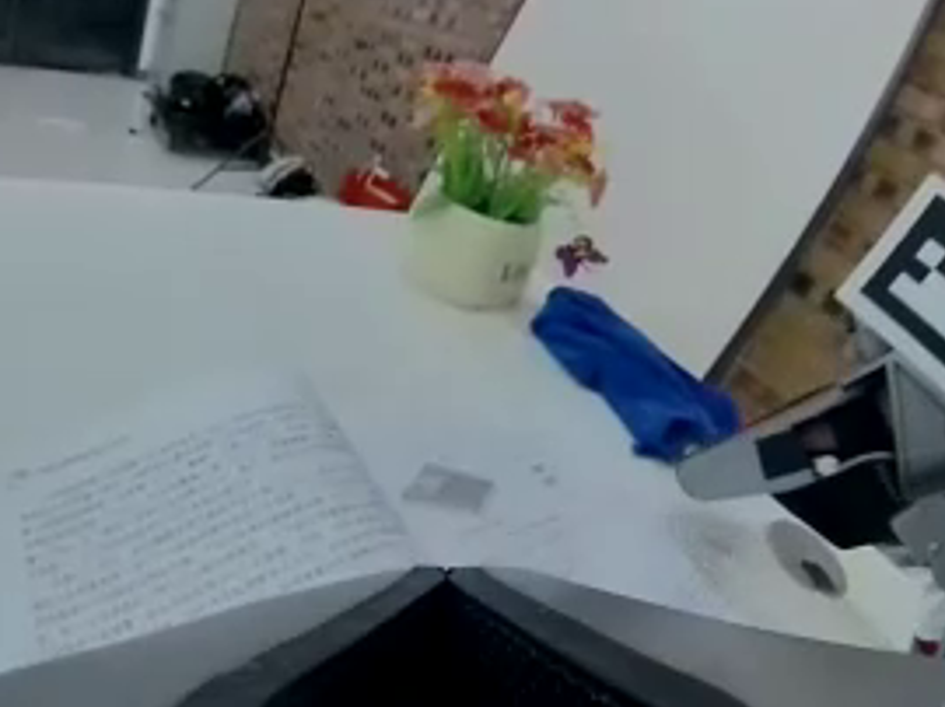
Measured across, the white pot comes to 7.1 centimetres.
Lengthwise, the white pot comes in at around 11.0 centimetres.
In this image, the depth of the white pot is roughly 42.4 centimetres.
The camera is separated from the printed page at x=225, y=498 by 20.8 centimetres.
